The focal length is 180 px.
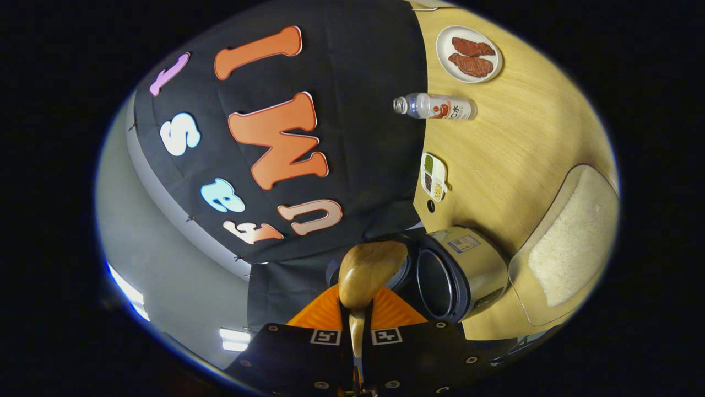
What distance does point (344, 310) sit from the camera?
9.6cm

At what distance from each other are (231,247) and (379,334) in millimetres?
1315

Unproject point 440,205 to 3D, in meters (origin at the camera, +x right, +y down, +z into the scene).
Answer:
(0.332, 0.016, 0.622)

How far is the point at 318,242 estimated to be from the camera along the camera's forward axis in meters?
1.024

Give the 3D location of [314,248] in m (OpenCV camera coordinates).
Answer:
(-0.250, 0.330, 1.048)

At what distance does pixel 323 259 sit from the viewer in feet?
3.611

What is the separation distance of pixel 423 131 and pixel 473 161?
0.995ft

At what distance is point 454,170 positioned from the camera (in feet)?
1.552

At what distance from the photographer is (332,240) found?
102.8 centimetres

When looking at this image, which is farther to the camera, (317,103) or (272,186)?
(272,186)

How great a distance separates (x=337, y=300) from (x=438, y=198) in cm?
59.6

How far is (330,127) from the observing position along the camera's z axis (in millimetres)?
544

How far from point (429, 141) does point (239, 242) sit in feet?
4.045

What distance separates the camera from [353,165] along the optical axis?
2.226 ft

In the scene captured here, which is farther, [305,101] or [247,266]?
[247,266]

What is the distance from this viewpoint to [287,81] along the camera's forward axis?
39.4 cm

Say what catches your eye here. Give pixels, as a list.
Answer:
- plate [468,52]
- rice tray [568,248]

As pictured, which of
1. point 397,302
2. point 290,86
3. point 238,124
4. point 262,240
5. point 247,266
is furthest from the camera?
point 247,266
